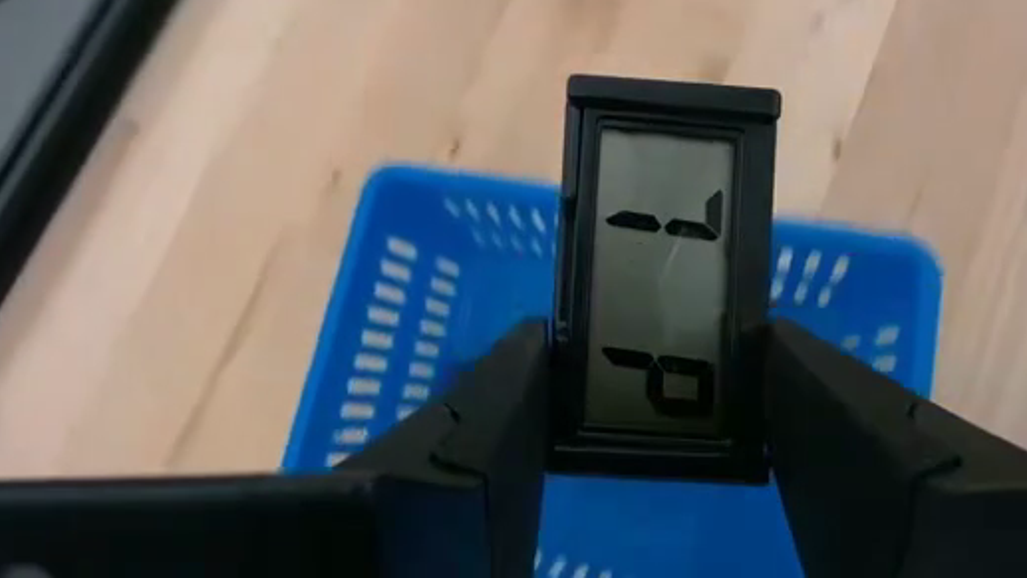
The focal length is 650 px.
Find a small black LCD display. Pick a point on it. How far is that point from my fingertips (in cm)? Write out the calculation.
Where the fingertips would meet: pixel (651, 339), depth ≈ 11.0 cm
Small black LCD display: pixel (668, 279), depth ≈ 9.9 cm
Ahead = object depth − fingertip depth = 9.9 − 11.0 = -1.1 cm
Right of the fingertips ≈ 0.2 cm
Down from the fingertips ≈ -1.1 cm
Distance = √(ahead² + right² + down²) = √((-1.1)² + 0.2² + (-1.1)²) = 1.6 cm
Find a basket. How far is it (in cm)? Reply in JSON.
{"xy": [418, 340], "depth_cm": 21.2}
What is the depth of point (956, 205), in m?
0.215
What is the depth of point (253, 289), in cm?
26.2
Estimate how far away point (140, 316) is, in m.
0.270
